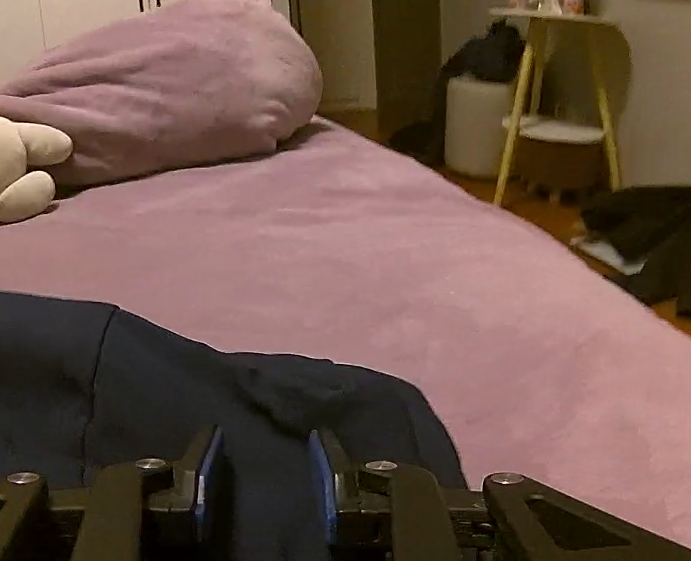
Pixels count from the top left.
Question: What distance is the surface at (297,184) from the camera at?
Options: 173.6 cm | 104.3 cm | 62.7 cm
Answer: 62.7 cm

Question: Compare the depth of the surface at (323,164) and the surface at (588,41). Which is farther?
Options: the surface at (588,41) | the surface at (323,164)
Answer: the surface at (588,41)

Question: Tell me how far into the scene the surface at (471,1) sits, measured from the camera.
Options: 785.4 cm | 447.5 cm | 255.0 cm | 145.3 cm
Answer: 255.0 cm

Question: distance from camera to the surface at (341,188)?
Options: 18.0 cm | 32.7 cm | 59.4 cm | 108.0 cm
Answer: 59.4 cm

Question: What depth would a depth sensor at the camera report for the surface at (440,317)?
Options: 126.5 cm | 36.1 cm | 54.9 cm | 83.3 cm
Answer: 36.1 cm

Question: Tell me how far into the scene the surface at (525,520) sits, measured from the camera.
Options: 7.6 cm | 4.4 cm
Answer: 7.6 cm

